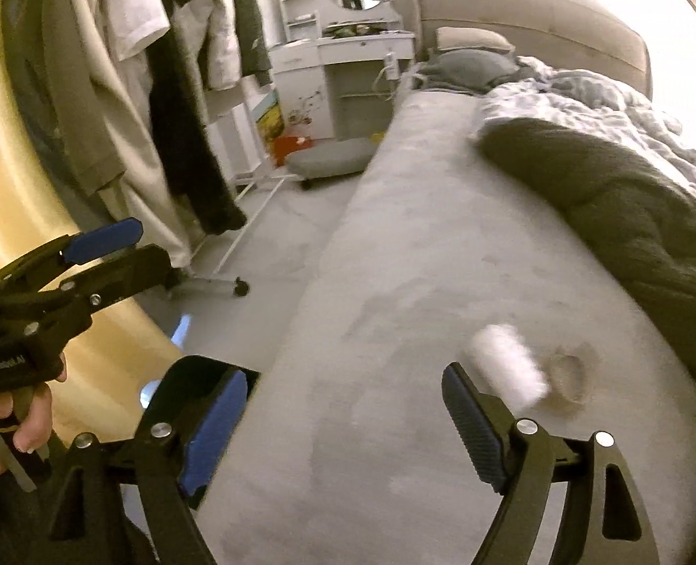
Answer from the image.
From the lens, pixel (475, 320) is about 221 millimeters away.
The distance between the lens and pixel (401, 130) is 570 millimeters.
Comparing pixel (565, 294) with pixel (246, 241), the object at greater depth is pixel (246, 241).
Pixel (191, 338) is at a depth of 792 millimeters.
